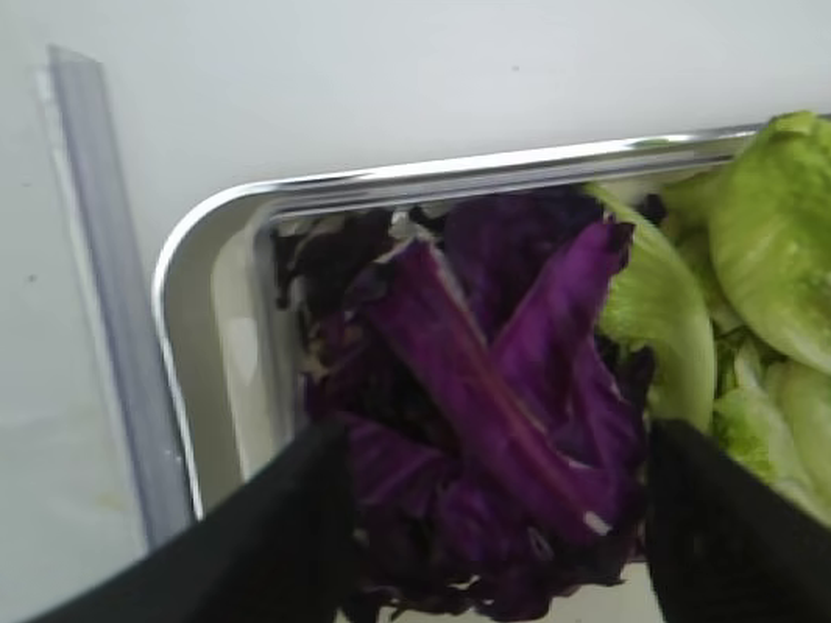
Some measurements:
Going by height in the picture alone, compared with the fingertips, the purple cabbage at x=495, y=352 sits higher.
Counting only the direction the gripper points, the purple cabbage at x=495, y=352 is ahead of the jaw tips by 79 mm.
